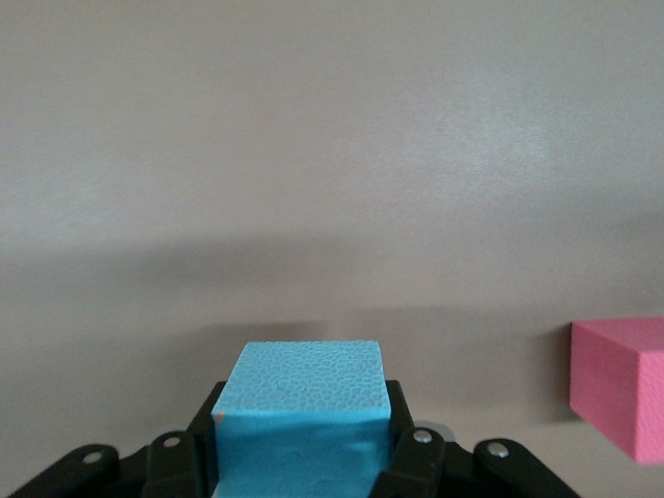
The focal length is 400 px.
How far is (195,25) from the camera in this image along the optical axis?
0.790 ft

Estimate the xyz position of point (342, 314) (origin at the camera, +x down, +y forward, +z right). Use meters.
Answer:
(0.041, 0.258, 0.005)

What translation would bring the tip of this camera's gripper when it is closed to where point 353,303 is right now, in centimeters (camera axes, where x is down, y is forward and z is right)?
(-2.6, 9.3, 2.3)

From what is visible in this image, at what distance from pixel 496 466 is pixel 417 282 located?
6.29 inches

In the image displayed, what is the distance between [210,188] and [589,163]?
236 millimetres

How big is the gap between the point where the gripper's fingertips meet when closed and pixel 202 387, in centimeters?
13.0

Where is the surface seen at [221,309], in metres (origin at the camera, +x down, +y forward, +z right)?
(0.038, 0.259, -0.073)

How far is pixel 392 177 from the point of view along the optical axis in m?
0.25

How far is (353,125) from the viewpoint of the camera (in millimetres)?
245

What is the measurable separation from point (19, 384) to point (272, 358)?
0.22 m

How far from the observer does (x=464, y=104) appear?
243 mm

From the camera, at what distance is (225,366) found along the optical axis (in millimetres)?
263

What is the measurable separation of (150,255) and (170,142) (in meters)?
0.07

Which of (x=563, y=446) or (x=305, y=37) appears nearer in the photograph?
(x=305, y=37)

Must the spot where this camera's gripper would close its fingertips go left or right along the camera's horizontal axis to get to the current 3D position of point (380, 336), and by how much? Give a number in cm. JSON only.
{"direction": "right", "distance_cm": 4.0}

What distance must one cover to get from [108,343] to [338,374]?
7.50 inches

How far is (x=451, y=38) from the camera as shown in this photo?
239 mm

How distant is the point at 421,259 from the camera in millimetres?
253

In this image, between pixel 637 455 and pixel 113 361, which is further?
pixel 113 361

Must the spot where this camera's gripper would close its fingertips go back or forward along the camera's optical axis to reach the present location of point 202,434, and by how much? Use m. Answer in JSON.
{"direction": "back", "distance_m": 0.045}

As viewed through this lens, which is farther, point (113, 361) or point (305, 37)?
point (113, 361)

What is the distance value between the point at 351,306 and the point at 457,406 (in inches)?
3.80

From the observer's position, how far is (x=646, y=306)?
25.4cm

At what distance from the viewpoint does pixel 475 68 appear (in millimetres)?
241

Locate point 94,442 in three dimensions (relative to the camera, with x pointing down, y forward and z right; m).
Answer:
(0.133, 0.275, -0.166)
